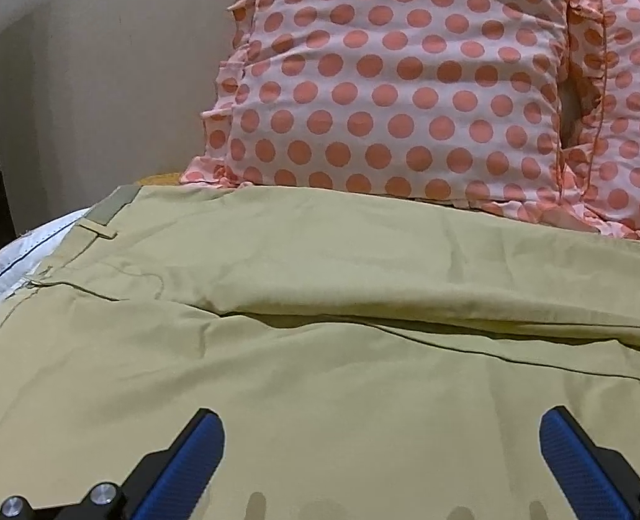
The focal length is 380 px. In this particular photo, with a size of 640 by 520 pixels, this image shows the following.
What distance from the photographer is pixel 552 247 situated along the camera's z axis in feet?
0.993

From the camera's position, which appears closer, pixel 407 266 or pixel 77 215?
pixel 407 266

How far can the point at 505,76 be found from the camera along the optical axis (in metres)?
0.372

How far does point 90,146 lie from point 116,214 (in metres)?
0.388

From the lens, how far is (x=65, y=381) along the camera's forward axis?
0.174 meters

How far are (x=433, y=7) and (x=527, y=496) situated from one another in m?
0.479

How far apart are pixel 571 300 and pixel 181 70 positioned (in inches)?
24.59

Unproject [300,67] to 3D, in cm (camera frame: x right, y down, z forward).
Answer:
(-3.0, -22.8, 41.0)

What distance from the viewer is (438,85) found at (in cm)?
38.6

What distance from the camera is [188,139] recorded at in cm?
59.5

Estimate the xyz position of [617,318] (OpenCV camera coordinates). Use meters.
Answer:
(0.195, 0.033, 0.193)

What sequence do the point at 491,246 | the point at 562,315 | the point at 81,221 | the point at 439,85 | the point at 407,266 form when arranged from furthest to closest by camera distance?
the point at 439,85 → the point at 81,221 → the point at 491,246 → the point at 407,266 → the point at 562,315

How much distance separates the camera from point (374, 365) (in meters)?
0.187

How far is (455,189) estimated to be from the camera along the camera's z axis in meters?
0.401

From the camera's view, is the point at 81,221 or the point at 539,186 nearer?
the point at 81,221

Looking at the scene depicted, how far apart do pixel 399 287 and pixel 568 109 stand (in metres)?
0.455

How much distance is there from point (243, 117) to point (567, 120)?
449 mm

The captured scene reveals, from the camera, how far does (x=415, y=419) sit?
15.6cm

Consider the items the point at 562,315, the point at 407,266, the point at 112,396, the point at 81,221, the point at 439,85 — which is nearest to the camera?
the point at 112,396

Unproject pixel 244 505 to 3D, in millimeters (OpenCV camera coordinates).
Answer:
(-33, 91, 122)

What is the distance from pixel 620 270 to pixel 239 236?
0.349 metres

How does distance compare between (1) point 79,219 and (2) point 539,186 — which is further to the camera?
(2) point 539,186

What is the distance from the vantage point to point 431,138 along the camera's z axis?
15.44 inches
